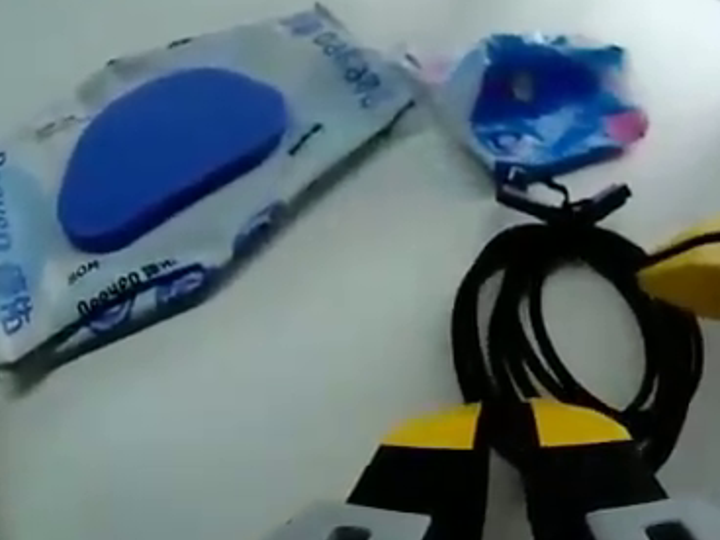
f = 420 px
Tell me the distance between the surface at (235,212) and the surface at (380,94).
~83 mm
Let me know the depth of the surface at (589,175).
~188 mm
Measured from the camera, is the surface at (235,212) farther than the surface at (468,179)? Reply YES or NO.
NO
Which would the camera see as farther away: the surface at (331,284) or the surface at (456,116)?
The surface at (456,116)
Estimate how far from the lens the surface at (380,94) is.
~175 mm
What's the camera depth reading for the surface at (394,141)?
~181 mm
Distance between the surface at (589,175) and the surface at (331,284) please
~145 mm
